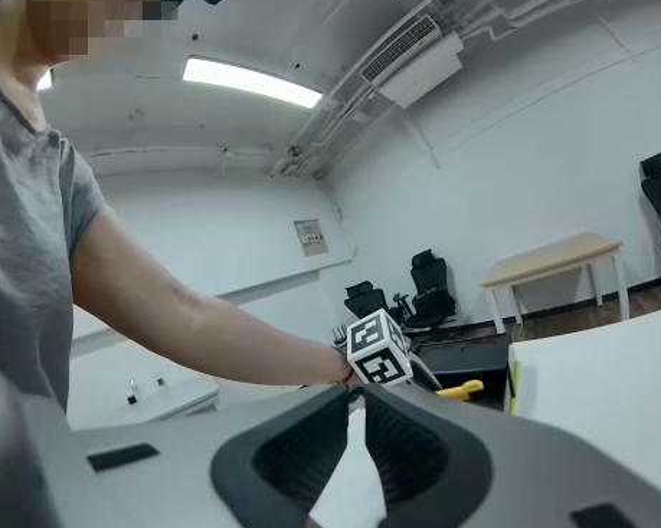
Tell me how far into the scene the surface at (460, 209) sits, measured from the camera. Answer in meters.
2.10
Along the viewing direction, how far away is the knife at (465, 387) (meters)?
0.27
For the surface at (438, 131) and the surface at (349, 268), which is farther from the camera?
surface at (349, 268)
How far is the surface at (285, 379) from me, looking through this camera (meters)?
0.25
Could you estimate how far the surface at (189, 245) is from the camera (meters)?
2.08
depth from camera for the surface at (242, 125)
Answer in meters.
2.22
